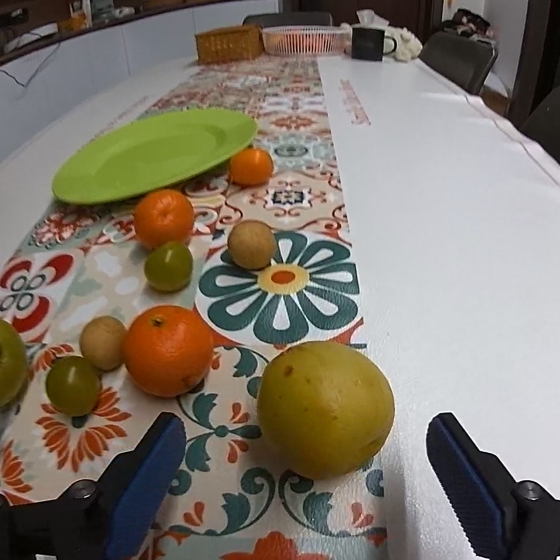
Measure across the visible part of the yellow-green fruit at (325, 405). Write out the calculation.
Actual size ~ 4.2 cm
Opposite edges: (277, 448), (373, 363)
Apparent size = sqrt((373 - 277)**2 + (448 - 363)**2) = 128 px
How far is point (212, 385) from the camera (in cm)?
16.0
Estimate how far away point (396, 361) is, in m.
0.168
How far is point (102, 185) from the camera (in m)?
0.284
